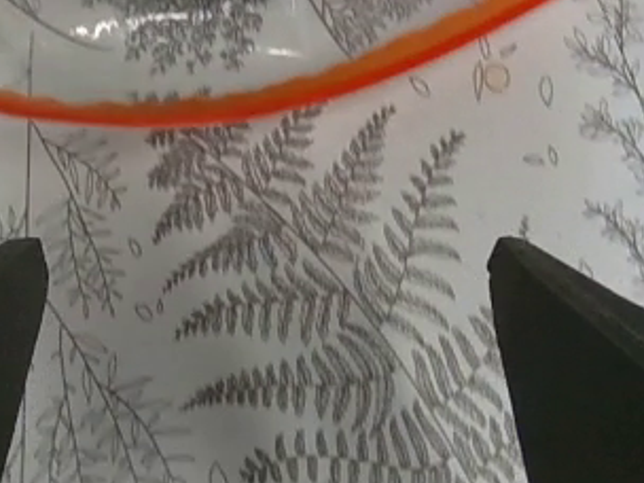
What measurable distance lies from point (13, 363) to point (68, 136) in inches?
3.89

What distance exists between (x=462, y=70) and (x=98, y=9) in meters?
0.10

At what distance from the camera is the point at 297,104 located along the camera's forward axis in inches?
8.80

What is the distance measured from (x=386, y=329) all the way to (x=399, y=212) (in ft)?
0.10

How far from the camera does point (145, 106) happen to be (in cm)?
22.0

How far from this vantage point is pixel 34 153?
21.7cm

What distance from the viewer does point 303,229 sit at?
22.1 centimetres

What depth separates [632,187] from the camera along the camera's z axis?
22.9cm

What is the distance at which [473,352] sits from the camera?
0.22 m

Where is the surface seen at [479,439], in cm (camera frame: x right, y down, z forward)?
(4.0, 5.0, 22.1)

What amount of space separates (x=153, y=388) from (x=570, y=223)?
11.8cm

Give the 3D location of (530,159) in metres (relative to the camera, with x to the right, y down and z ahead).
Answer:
(0.056, -0.022, 0.228)

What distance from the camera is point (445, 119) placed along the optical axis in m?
0.23

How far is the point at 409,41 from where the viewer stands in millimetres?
227

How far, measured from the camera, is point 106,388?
214 mm

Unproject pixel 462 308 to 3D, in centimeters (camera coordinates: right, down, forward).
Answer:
(3.6, 1.7, 22.3)

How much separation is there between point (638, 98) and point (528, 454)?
0.438 feet

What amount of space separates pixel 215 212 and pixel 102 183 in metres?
0.03
